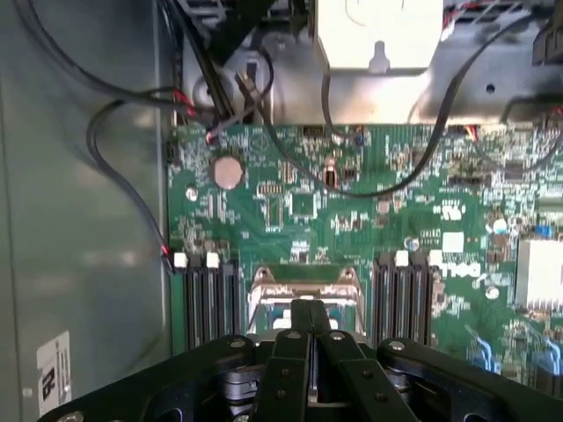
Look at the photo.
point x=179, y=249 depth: 0.235 m.
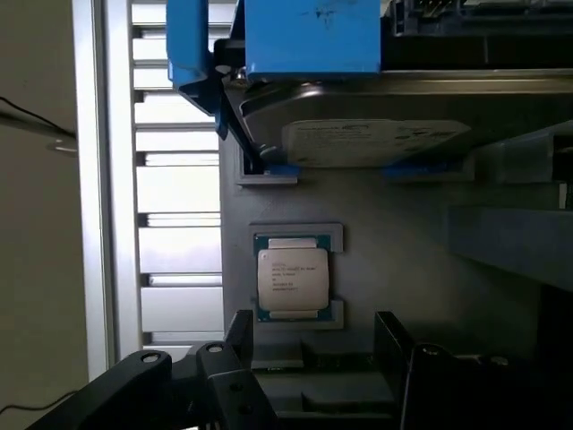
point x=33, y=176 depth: 1.009 m.
